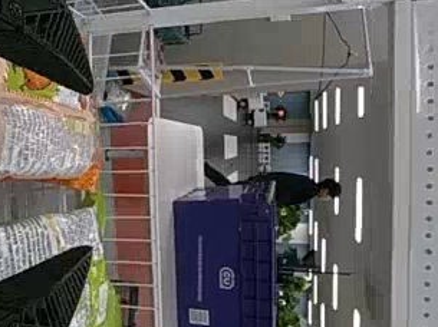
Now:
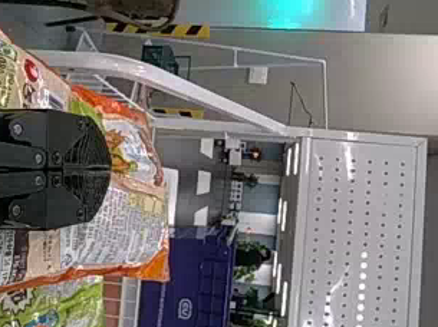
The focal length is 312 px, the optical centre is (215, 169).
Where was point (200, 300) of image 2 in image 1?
[242, 267]
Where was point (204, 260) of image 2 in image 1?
[243, 221]
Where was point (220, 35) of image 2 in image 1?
out of view
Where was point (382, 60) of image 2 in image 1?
out of view
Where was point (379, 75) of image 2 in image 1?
out of view
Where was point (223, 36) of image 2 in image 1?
out of view
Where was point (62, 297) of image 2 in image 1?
hidden
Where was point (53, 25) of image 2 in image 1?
out of view
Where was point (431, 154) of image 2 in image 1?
out of view
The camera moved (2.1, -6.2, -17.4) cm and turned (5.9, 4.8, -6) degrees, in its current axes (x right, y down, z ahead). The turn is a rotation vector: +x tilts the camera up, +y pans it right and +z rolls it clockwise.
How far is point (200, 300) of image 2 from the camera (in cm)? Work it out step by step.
In image 1: (242, 267)
Lens distortion: small
Corrected for the turn = (242, 267) rotated by (-5.9, -4.8, 6) degrees = (204, 304)
Shift in x = 204 − 200 = 4 px, too small to triangulate
Depth ≈ 112.4 cm
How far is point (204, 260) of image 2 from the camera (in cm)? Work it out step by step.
In image 1: (243, 221)
Lens distortion: small
Corrected for the turn = (243, 221) rotated by (-5.9, -4.8, 6) degrees = (210, 256)
Shift in x = 210 − 204 = 6 px, too small to triangulate
Depth ≈ 112.2 cm
